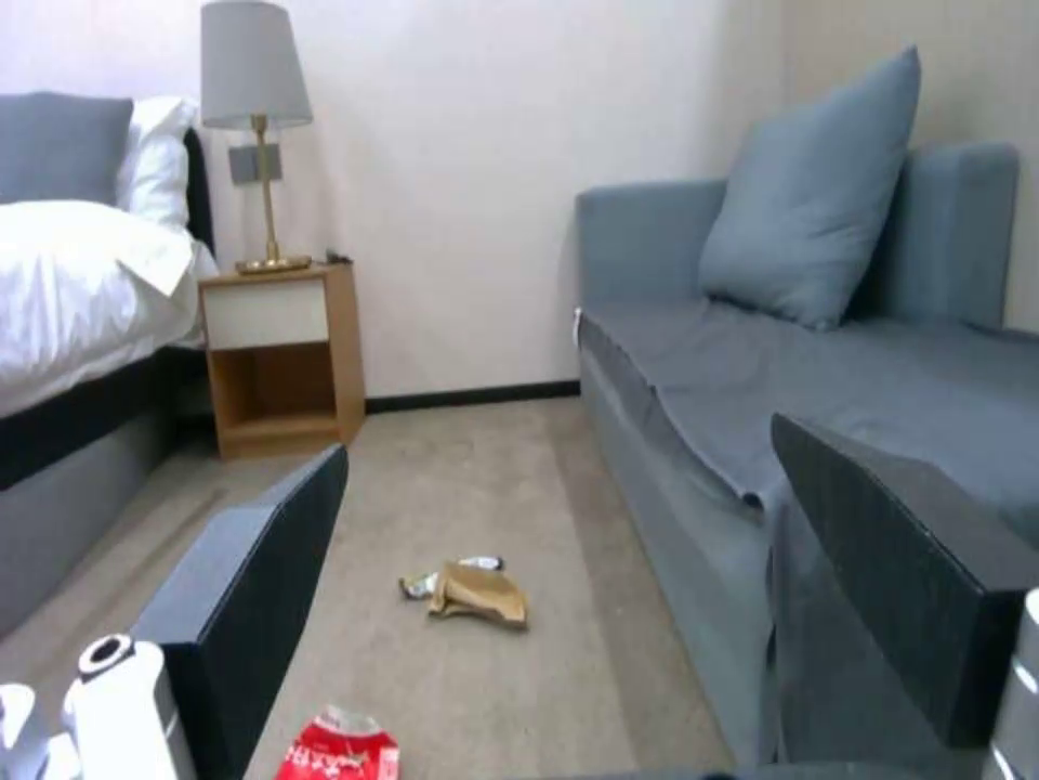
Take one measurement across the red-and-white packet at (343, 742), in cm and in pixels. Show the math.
Actual span ~ 14.0 cm
Edge pixels: (293, 742), (396, 742)
Apparent span = 396 - 293 = 103 px
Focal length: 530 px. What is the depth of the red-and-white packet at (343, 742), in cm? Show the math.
Distance = focal length * actual span / apparent span = 530 * 14.0 / 103 = 72.0 cm
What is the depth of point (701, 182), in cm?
177.1
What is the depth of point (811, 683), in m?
0.482
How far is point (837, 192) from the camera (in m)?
1.186
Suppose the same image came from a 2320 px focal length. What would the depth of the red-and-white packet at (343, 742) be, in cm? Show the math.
Distance = focal length * actual span / apparent span = 2320 * 14.0 / 103 = 315.3 cm
